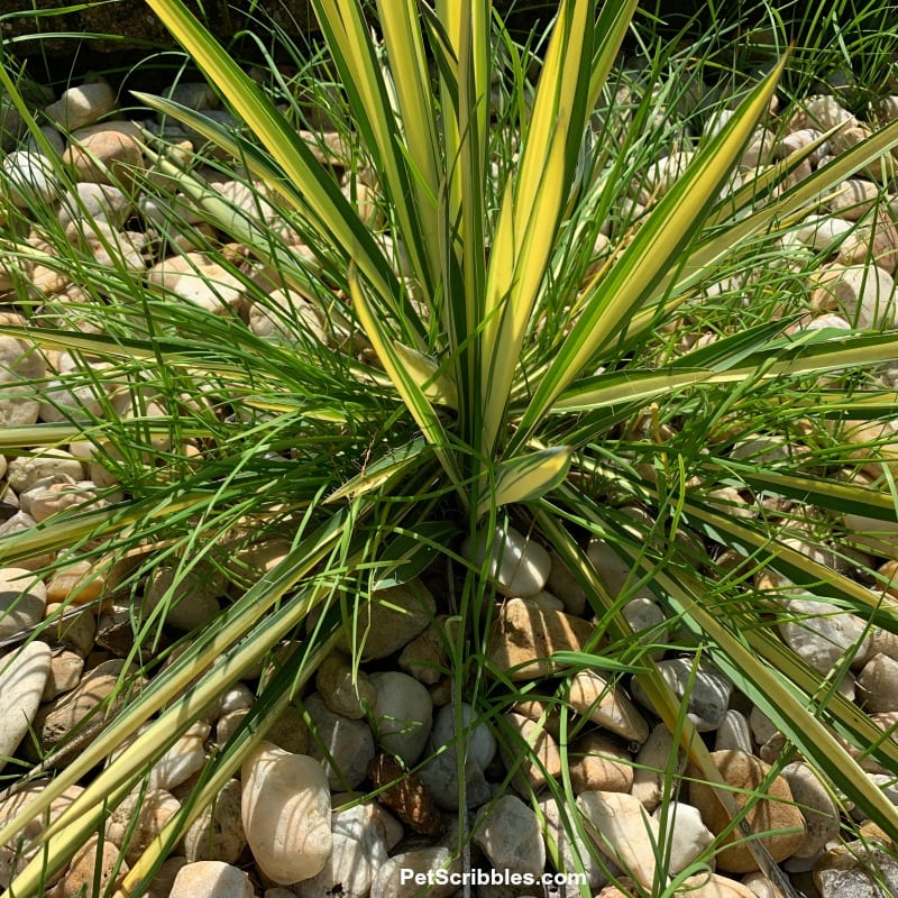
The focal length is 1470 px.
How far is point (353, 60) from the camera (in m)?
0.905
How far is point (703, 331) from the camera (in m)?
1.137
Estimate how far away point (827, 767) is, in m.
0.859
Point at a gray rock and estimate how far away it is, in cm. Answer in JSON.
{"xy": [391, 620], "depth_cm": 95.0}
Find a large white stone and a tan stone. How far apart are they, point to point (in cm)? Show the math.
Large white stone: at (286, 813), depth ≈ 86.4 cm
Tan stone: at (757, 817), depth ≈ 91.4 cm
Gap in the image plane ≈ 28.8 cm
Depth gap = 91.4 - 86.4 = 5.0 cm
Total distance = √(gap in the image plane² + depth gap²) = √(28.8² + 5.0²) = 29.2 cm
